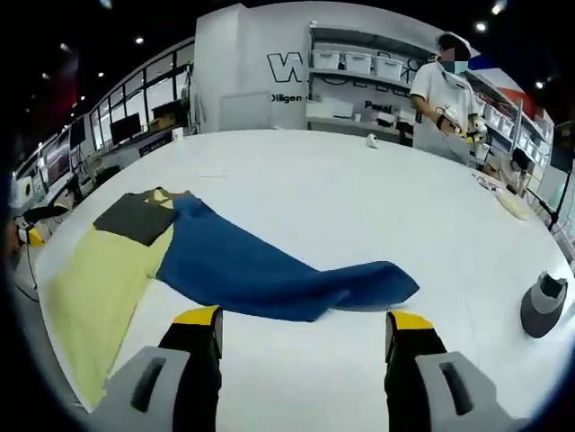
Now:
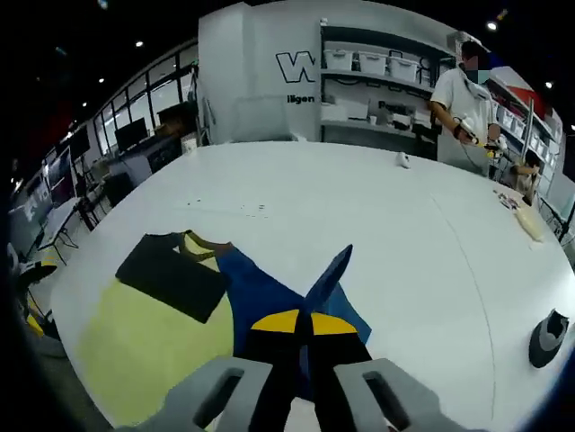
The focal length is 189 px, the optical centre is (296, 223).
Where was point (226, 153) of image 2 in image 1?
[209, 137]
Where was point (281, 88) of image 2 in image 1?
[271, 87]
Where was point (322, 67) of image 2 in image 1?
[310, 67]
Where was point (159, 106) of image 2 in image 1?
[154, 103]
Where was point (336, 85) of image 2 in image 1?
[324, 85]
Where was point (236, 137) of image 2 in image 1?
[222, 128]
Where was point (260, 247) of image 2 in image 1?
[214, 194]
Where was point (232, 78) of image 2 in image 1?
[224, 77]
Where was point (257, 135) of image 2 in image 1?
[242, 128]
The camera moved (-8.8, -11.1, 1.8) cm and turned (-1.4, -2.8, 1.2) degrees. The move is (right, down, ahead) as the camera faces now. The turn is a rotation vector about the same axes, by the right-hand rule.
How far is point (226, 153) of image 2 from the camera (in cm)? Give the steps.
Match in image 1: (209, 137)
Lens distortion: too large to triangulate
Estimated depth ~ 82.5 cm
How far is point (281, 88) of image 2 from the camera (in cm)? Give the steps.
Match in image 1: (271, 87)
Lens distortion: too large to triangulate
Estimated depth ~ 204.8 cm
